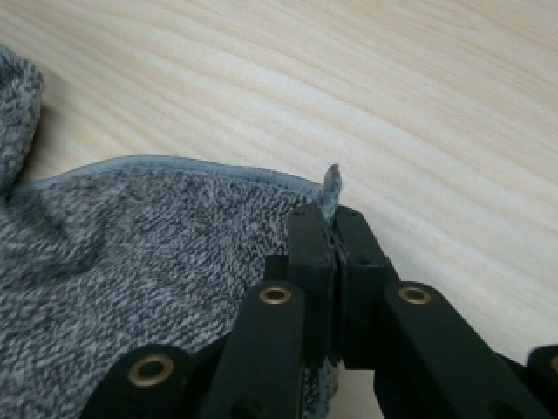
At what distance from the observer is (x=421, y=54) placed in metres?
0.17

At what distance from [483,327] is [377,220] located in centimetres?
5.0

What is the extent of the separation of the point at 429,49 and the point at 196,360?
0.17m

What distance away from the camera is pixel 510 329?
4.85 inches

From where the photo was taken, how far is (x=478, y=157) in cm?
14.7

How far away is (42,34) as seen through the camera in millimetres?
188

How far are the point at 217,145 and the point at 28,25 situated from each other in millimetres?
124

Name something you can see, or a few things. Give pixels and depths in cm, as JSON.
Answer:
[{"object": "towel", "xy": [51, 280], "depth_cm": 11.3}]

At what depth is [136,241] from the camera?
0.409ft

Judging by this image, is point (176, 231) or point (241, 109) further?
point (241, 109)

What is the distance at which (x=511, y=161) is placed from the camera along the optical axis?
14.5cm

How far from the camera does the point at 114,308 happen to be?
0.344ft

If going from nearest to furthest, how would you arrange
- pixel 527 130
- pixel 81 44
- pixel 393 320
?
1. pixel 393 320
2. pixel 527 130
3. pixel 81 44

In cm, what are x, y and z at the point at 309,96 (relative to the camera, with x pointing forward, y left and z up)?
(16.3, -1.3, 4.8)

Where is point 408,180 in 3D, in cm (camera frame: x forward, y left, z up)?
(14.5, -5.0, 1.1)

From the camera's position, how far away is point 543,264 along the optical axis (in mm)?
130

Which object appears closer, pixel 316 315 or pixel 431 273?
pixel 316 315

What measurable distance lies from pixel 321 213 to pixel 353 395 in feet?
0.17
